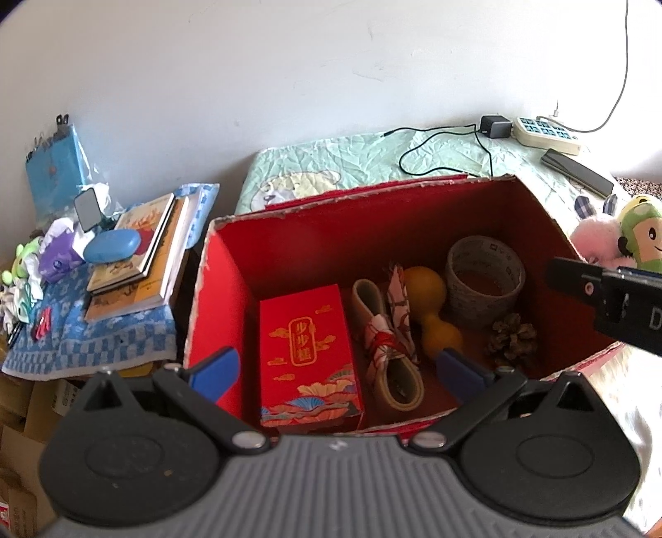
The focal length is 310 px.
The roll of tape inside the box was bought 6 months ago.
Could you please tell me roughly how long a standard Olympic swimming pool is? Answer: About 50 metres
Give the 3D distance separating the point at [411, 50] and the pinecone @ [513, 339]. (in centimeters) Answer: 55
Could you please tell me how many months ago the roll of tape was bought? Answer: 6 months ago
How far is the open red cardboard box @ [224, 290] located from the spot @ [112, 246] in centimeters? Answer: 32
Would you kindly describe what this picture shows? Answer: A gripper faces an open red box holding a decorated red packet, a gourd, a pinecone, a roll of tape and a bound roll, with books, soft toys and a power strip on cloth-covered surfaces around it.
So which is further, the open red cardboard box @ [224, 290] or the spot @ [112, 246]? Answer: spot @ [112, 246]
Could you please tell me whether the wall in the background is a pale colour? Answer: Yes, it is.
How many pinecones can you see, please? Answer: There is one pinecone.
